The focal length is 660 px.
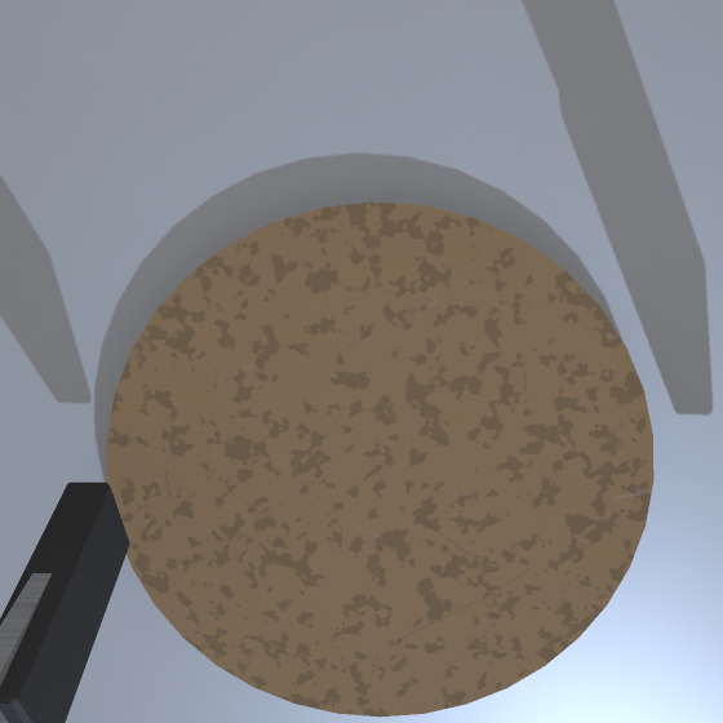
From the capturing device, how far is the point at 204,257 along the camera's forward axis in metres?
0.117

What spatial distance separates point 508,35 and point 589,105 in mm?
18

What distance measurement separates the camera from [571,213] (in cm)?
11.3

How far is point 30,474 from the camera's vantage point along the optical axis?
0.126m

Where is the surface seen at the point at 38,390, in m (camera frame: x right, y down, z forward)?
(-0.060, 0.005, 0.123)

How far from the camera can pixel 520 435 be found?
0.118m

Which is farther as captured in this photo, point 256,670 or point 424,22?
point 256,670

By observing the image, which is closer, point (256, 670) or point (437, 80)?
point (437, 80)

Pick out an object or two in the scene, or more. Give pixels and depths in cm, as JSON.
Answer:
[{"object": "coaster", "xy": [380, 458], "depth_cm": 12.0}]

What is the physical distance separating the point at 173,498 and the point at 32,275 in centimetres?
4.7

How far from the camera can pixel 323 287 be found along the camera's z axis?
0.113 metres

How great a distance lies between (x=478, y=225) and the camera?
110 mm

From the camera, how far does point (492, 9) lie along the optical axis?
0.107 meters

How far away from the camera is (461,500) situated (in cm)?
12.1

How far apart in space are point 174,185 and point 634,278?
81mm

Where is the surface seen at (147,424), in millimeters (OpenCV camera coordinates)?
(-39, 11, 119)

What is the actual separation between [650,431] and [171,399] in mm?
85
